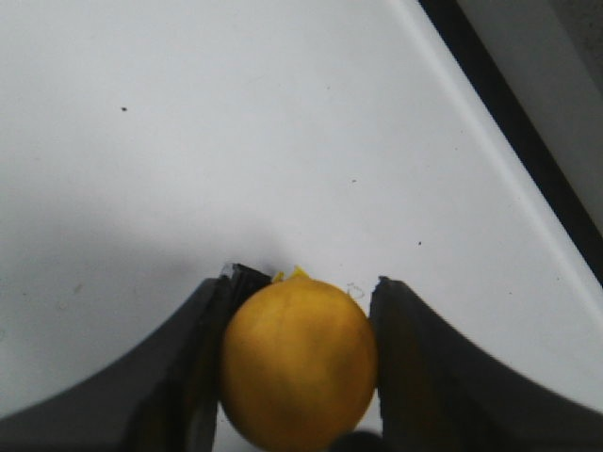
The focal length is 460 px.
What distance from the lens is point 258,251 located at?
181 millimetres

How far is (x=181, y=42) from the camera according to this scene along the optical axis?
172 millimetres

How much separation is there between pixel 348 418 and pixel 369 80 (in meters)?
0.151

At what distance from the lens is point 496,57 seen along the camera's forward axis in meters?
0.238

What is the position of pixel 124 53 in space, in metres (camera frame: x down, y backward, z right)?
(-0.053, -0.163, -0.062)

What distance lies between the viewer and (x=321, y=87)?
0.650ft

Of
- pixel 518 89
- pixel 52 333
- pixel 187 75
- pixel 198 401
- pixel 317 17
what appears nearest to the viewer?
pixel 198 401

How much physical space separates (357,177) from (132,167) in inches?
3.68

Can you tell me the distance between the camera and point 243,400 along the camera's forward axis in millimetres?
102

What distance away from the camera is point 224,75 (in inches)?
7.03

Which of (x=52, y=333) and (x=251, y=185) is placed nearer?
(x=52, y=333)

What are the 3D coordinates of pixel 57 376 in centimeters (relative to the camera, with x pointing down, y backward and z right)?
(5.4, -14.8, -7.8)

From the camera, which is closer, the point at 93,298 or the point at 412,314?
the point at 412,314

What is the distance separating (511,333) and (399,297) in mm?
161

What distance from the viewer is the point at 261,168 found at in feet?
0.601

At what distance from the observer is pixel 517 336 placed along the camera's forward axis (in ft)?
0.792

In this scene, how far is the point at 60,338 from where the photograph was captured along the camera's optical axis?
14.9cm

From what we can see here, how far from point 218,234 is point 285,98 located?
6.2 cm

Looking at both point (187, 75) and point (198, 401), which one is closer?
point (198, 401)

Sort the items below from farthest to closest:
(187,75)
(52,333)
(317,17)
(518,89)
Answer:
(518,89) → (317,17) → (187,75) → (52,333)

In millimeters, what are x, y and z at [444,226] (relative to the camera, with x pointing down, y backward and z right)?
(10, -224, 69)

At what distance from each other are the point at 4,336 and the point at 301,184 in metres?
0.114

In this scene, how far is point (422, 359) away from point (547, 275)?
0.202m
